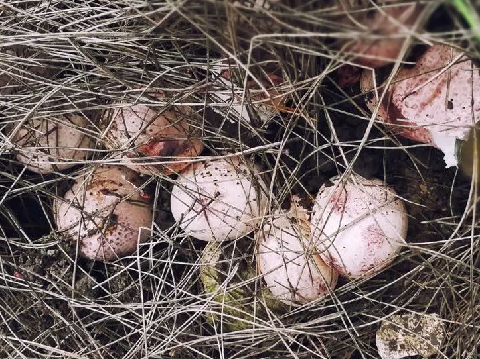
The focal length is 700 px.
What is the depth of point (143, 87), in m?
0.318
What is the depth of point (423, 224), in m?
0.324
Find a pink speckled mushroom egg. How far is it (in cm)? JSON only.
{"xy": [378, 13], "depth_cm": 27.0}
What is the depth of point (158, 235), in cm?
33.5
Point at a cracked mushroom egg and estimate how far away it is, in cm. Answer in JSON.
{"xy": [434, 99], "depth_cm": 29.0}
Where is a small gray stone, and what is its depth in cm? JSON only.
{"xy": [409, 336], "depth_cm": 32.1}
